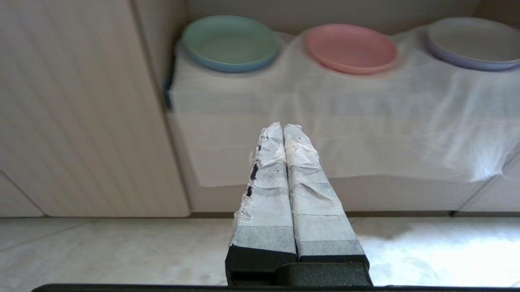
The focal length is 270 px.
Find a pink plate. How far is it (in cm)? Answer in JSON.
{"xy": [349, 48], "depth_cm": 60.6}
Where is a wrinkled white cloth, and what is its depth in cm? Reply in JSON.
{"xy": [419, 121], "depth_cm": 53.9}
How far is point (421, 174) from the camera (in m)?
0.608
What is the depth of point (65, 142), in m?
0.548
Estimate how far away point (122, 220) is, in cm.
79.3
